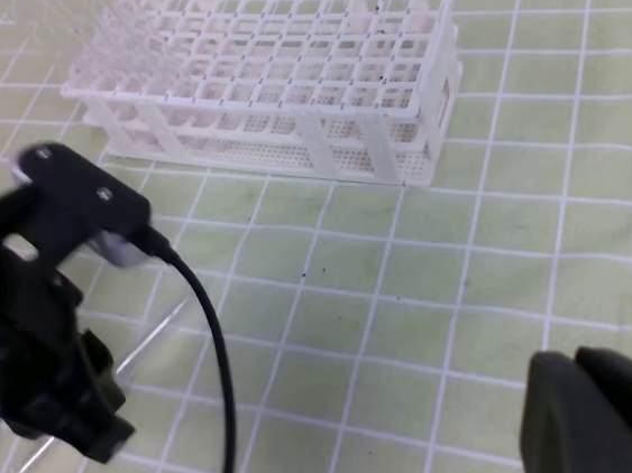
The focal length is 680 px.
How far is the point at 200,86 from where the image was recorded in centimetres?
43.7

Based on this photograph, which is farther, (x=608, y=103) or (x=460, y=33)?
(x=460, y=33)

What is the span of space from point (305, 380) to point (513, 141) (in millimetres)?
198

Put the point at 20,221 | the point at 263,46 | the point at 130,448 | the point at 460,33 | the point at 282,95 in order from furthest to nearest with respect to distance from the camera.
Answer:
the point at 460,33 > the point at 263,46 > the point at 282,95 > the point at 130,448 > the point at 20,221

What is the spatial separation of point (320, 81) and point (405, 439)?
0.211m

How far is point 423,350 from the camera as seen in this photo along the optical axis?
37.4 cm

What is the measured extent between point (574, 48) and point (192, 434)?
1.133 ft

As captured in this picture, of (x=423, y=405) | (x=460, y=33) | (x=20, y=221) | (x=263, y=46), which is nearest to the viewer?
(x=20, y=221)

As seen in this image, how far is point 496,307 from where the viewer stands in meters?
0.376

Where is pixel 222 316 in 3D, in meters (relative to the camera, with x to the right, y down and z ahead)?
(-0.057, 0.049, 0.418)

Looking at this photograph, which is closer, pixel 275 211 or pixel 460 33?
pixel 275 211

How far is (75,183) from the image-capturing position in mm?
312

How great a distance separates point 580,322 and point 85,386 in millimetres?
249

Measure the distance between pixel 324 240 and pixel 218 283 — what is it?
7.3 centimetres

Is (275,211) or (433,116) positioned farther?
(275,211)

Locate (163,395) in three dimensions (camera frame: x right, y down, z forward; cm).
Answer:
(-9.0, 9.3, 39.8)

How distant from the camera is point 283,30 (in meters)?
0.447

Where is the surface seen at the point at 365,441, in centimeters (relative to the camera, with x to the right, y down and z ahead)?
(2.6, 10.7, 35.5)

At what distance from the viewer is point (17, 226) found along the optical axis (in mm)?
304

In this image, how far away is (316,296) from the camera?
409mm

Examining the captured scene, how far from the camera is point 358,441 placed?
1.168ft

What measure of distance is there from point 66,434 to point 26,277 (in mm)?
74

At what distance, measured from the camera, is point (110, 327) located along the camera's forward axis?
1.422 ft
